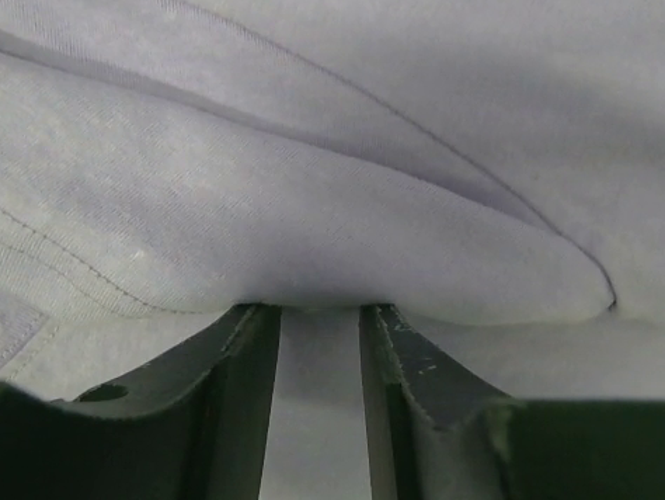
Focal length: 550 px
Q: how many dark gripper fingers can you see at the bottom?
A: two gripper fingers
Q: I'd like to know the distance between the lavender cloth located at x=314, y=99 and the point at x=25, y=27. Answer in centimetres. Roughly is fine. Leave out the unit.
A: 7
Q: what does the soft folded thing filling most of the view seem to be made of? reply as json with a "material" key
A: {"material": "fabric"}
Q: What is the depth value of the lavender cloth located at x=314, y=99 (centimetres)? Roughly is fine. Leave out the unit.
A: 14
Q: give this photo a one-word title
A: folds
